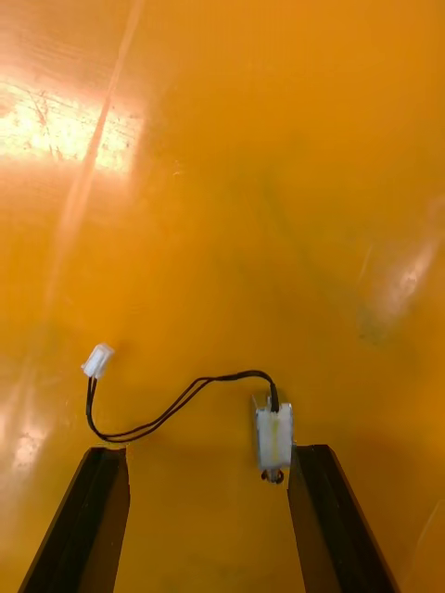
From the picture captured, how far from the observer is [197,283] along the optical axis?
0.109 m

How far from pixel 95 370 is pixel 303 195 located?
0.266 ft

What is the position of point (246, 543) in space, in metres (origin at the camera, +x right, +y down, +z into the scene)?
(0.012, 0.092, 0.129)

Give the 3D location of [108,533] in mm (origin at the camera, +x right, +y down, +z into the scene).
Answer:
(-24, 56, 82)

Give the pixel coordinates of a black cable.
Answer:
(176, 404)

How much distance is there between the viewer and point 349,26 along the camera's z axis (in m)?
0.099

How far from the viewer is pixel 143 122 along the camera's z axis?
0.099 meters

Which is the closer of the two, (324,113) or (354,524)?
(354,524)

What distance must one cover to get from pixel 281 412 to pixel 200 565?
6.6 centimetres

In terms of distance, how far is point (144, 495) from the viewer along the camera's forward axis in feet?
0.398

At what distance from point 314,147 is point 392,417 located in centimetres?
9.3

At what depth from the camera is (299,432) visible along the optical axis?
0.122 metres

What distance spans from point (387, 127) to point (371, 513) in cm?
13.2

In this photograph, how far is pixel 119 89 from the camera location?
97mm

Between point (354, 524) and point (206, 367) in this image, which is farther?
point (206, 367)

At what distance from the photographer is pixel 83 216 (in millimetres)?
103

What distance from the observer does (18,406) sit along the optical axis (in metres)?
0.112

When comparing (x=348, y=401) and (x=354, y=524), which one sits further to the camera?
(x=348, y=401)
